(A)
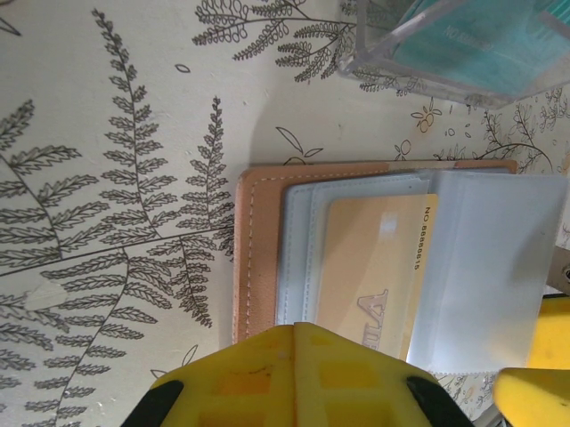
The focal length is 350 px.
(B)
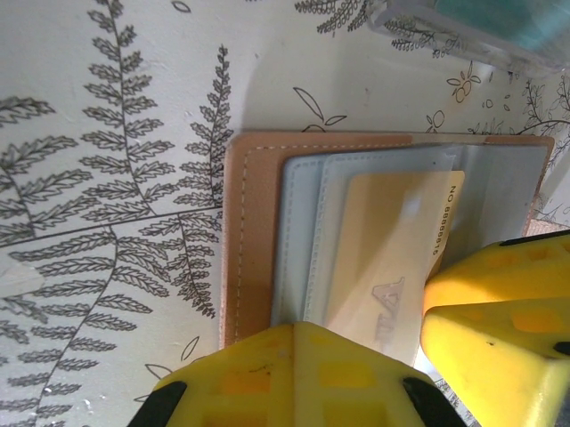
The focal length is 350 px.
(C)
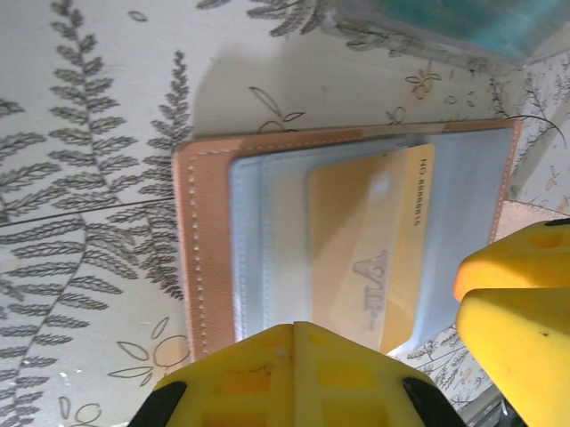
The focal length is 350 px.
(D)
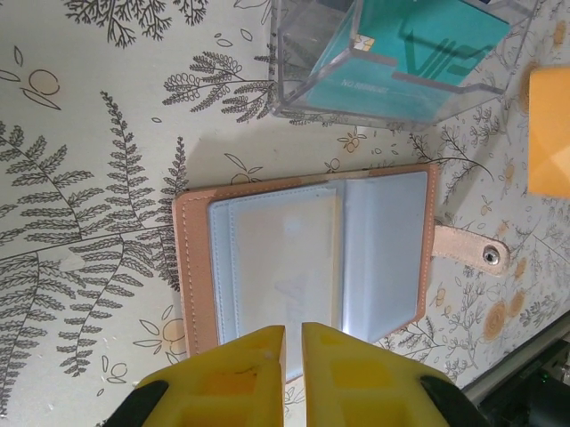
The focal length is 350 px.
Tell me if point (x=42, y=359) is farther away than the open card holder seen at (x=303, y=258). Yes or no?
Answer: no
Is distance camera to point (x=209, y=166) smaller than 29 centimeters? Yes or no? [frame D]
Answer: yes
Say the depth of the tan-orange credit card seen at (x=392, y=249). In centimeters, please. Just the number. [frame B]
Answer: 10.9
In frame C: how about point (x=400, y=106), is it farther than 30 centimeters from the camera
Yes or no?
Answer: no
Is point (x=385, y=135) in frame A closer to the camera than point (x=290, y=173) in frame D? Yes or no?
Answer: yes
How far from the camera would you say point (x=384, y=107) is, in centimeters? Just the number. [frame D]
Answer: 16.3
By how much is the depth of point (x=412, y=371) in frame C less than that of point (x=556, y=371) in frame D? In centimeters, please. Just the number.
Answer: 35.1
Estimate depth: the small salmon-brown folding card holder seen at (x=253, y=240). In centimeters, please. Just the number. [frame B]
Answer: 8.3
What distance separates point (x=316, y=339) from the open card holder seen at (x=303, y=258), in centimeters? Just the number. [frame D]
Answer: 8.1
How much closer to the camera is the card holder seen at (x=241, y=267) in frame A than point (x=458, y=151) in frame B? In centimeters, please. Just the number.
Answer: 2.4
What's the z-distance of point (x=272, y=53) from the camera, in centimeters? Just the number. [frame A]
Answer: 8.9
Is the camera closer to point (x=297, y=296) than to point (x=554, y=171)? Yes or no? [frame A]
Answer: yes
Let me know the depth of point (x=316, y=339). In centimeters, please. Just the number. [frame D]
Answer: 8.0
